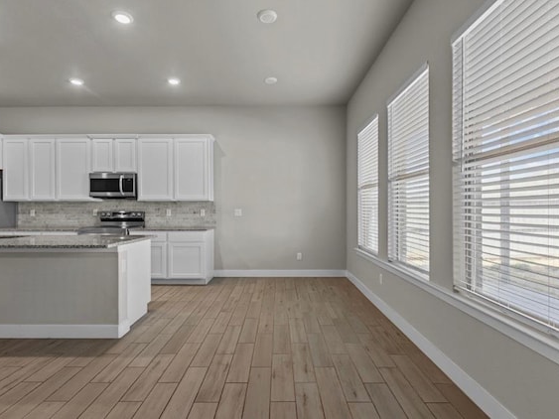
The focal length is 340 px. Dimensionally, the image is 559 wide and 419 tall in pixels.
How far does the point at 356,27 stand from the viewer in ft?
10.9

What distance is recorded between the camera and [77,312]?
3.05m

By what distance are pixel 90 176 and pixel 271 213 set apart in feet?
9.50

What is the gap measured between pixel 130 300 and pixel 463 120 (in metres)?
3.16

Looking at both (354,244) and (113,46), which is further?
(354,244)

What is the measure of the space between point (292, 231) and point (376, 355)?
3.26m

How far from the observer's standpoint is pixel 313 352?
2730 mm

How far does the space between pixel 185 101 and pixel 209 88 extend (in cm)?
77

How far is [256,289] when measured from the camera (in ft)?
16.1

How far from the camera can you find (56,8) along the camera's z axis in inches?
118

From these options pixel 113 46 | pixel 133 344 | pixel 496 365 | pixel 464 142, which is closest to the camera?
pixel 496 365

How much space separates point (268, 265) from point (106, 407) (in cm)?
390

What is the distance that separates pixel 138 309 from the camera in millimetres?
3483

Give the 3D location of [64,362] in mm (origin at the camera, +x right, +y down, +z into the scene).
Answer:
(-1610, 1146, 2558)

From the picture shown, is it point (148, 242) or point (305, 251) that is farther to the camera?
point (305, 251)

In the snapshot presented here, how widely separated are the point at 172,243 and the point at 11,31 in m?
3.05

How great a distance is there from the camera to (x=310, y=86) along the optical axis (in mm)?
4903

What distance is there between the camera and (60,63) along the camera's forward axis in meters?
4.10

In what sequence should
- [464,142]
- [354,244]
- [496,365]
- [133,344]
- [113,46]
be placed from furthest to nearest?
[354,244]
[113,46]
[133,344]
[464,142]
[496,365]

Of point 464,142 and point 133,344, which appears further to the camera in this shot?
point 133,344

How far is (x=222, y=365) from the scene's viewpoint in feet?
8.23

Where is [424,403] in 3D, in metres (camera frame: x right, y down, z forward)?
(0.84, 1.13, 2.01)

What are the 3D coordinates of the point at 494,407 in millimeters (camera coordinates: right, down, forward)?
(1138, 1047, 1828)
